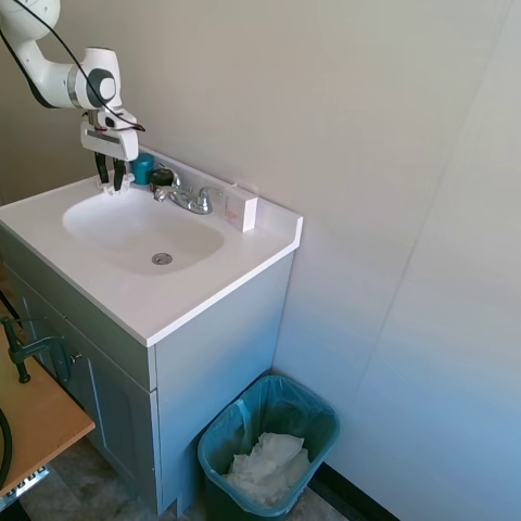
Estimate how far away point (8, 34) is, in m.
0.794
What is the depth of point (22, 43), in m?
0.814
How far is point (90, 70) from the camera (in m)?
0.924
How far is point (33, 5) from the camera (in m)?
0.711
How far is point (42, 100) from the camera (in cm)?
96.8
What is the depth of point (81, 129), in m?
1.143
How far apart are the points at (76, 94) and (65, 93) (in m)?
0.027
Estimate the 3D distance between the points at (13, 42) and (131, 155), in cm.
34.5
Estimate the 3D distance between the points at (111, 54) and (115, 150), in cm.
21.9
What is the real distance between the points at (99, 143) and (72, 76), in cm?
21.2
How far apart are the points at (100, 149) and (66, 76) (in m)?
0.221
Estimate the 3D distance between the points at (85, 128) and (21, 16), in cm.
41.4
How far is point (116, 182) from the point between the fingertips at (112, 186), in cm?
4.4
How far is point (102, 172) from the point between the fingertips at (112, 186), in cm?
4.6
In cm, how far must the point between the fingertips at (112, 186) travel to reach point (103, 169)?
5.0
